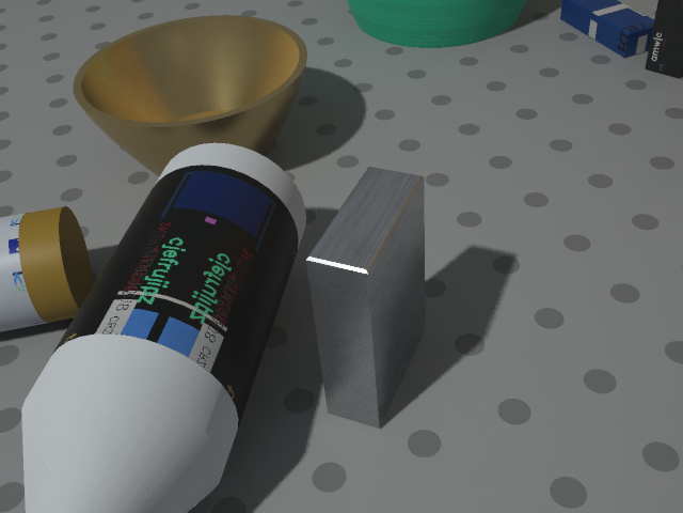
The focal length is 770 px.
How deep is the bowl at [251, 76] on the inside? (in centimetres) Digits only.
4.4
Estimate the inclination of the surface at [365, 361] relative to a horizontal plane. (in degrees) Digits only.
90
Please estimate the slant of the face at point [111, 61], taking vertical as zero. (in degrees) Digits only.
18
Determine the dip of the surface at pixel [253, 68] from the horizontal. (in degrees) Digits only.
63
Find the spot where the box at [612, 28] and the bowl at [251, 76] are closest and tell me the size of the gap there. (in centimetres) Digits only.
18.8
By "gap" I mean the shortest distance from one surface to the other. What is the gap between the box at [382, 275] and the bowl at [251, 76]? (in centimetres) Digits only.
10.1
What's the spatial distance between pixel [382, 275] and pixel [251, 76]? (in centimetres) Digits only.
22.6
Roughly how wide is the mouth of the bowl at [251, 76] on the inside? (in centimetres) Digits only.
10.7
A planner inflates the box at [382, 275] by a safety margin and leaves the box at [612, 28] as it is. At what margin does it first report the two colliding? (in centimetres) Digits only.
24.6
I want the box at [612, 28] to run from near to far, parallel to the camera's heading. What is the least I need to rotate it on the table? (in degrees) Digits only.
19
